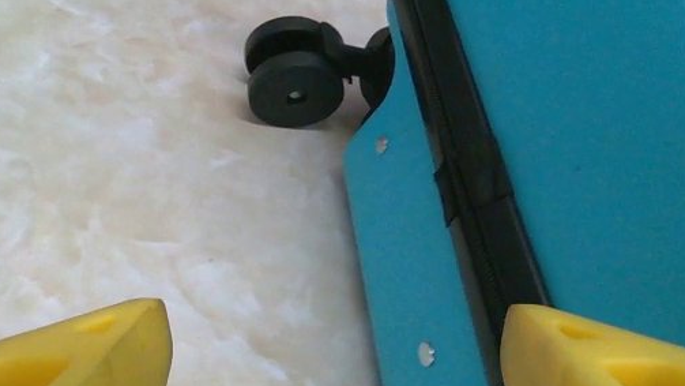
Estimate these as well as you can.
> If the luggage at x=614, y=75 were nudged slightly to the right from the camera's view, would the luggage at x=614, y=75 and the wheel at x=294, y=82 end up further apart or closer together?
further apart
> Would a person facing the camera see the wheel at x=294, y=82 to the left of the luggage at x=614, y=75?
no
> Moving straight from the camera at a steady speed, which of the luggage at x=614, y=75 or the wheel at x=294, y=82 would be reached sooner?
the luggage
